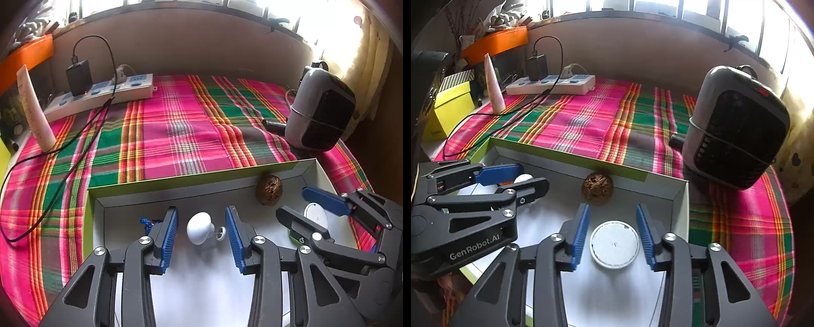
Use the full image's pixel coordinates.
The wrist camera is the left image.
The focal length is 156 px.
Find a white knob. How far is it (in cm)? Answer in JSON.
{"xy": [198, 230], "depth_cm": 10.5}
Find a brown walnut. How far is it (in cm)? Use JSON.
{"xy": [268, 192], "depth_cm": 13.1}
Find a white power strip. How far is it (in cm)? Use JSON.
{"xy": [100, 97], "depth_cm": 21.0}
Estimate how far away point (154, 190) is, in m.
0.12
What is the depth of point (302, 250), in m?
0.06
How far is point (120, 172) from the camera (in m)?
0.15
